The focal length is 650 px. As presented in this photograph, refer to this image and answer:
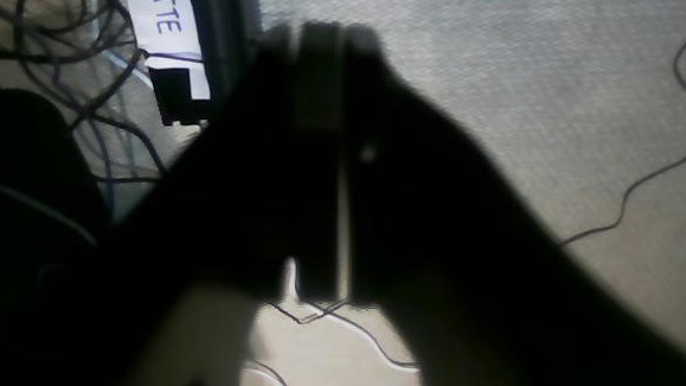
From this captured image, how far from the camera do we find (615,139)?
630mm

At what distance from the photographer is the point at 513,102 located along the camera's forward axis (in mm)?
600

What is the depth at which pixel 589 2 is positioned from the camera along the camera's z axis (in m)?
0.53

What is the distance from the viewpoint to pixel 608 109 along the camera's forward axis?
1.989 ft

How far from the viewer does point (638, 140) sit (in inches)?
24.81

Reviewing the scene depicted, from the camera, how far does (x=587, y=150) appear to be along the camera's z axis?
638 millimetres

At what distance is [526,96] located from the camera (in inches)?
23.42

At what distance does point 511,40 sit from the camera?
557 millimetres
